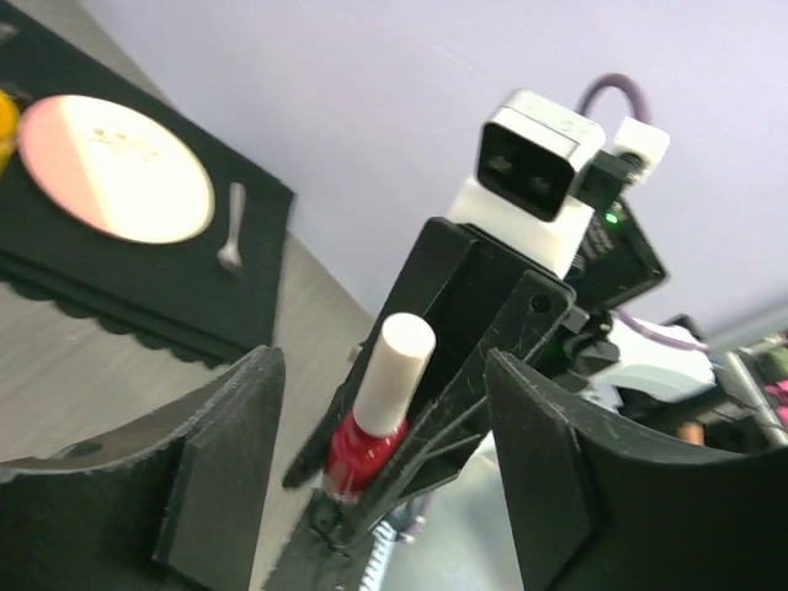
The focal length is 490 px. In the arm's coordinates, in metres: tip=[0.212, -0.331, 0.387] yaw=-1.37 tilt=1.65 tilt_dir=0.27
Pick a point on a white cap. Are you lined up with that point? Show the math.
White cap: pixel (403, 350)
Going straight down, the gripper lands at: (384, 357)
Error right in the picture ≈ -0.006 m, after correcting for the viewing angle (in raw pixels, the point is right of the landing spot)
Error up in the picture ≈ -0.009 m
Picture right, in the arm's axes = (cos(yaw), sin(yaw)) = (cos(-1.37), sin(-1.37)) = (0.199, -0.980)
Picture up, in the arm's axes = (-sin(yaw), cos(yaw)) = (0.980, 0.199)
Move = error right · picture right + error up · picture up = -0.006 · (0.199, -0.980) + (-0.009) · (0.980, 0.199) = (-0.010, 0.004) m
New position = tip + move = (0.212, -0.331) + (-0.010, 0.004) = (0.202, -0.327) m
Length of the move = √((-0.010)² + 0.004²) = 0.011 m
Lined up (within 0.02 m)? 0.011 < 0.02, so yes
